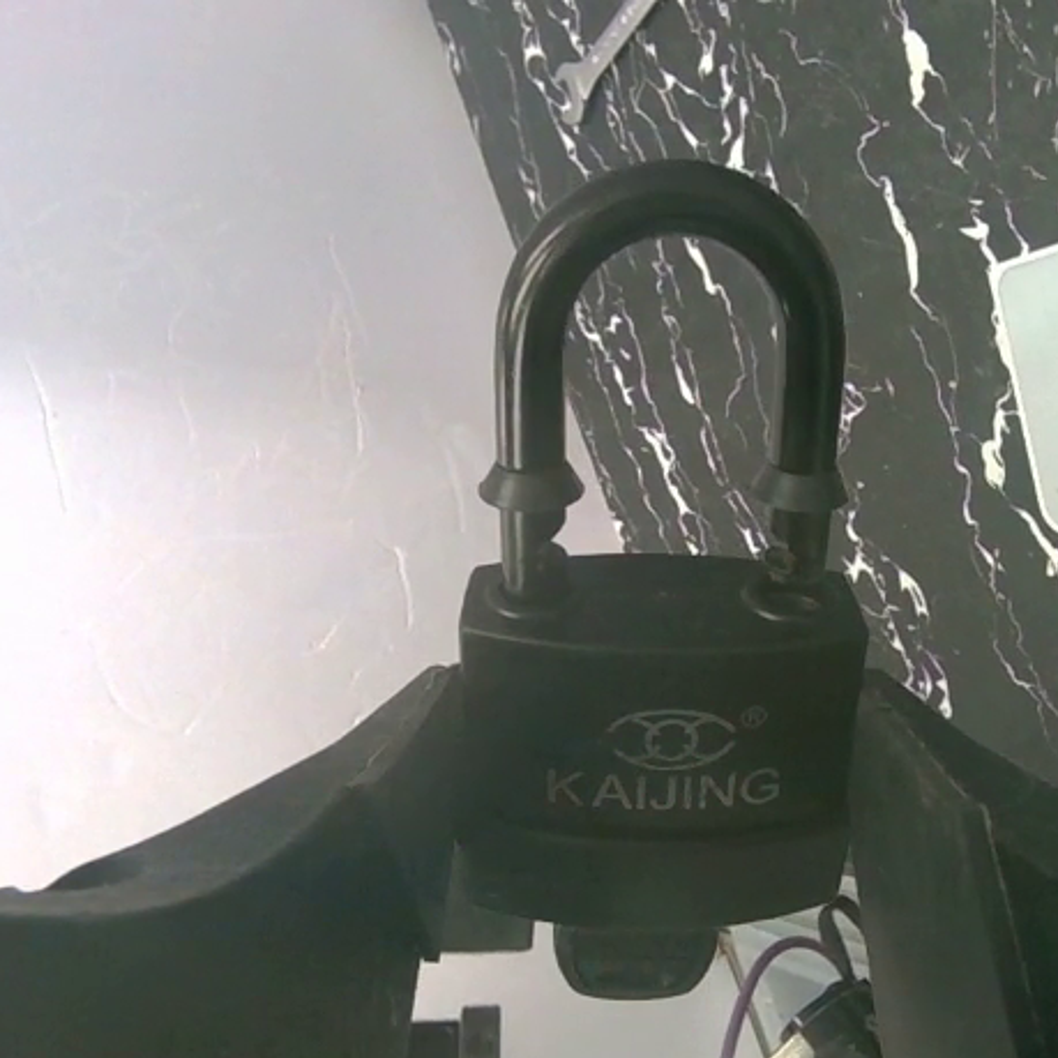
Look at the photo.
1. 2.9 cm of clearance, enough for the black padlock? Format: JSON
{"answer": false}
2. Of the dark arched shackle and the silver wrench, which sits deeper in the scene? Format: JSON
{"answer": "silver wrench"}
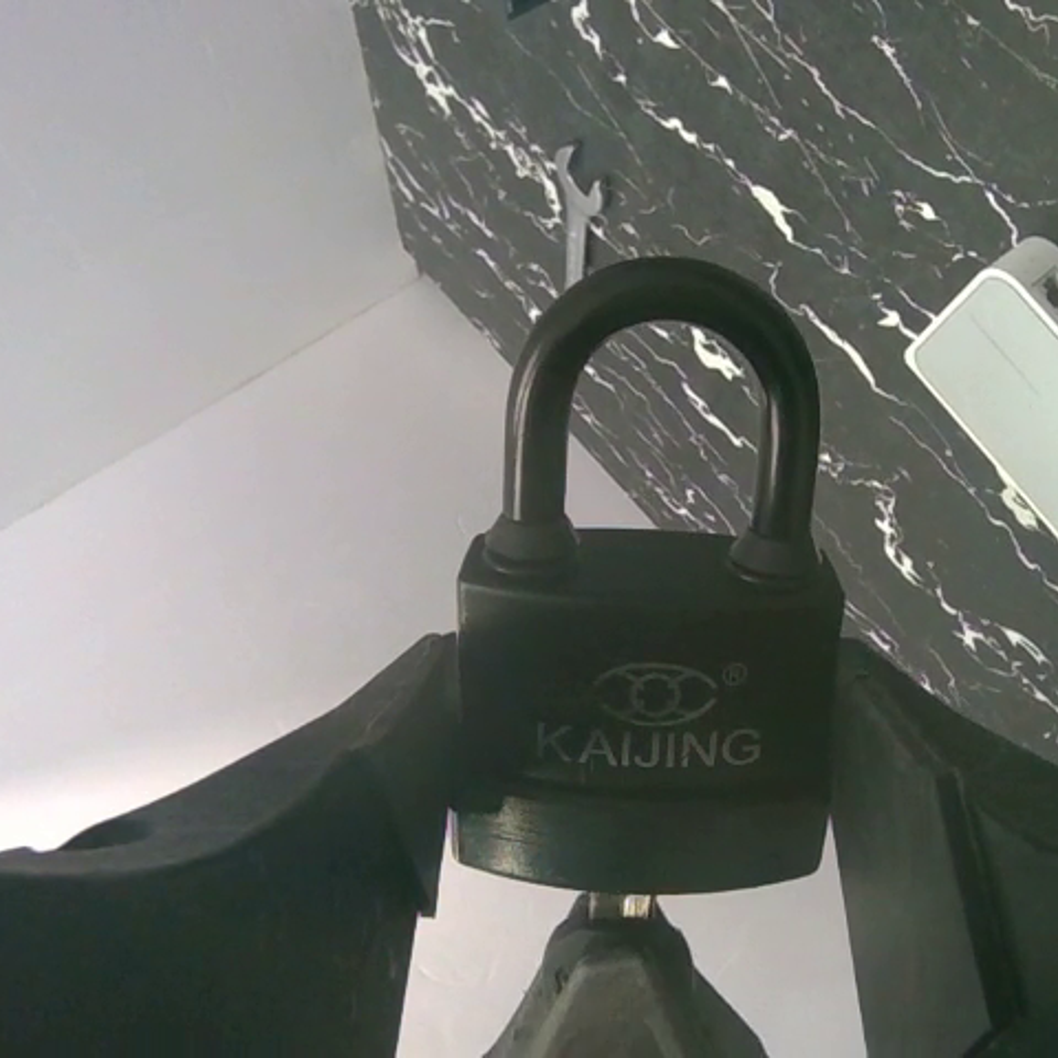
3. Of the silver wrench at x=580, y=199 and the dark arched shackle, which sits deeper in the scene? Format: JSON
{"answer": "silver wrench"}
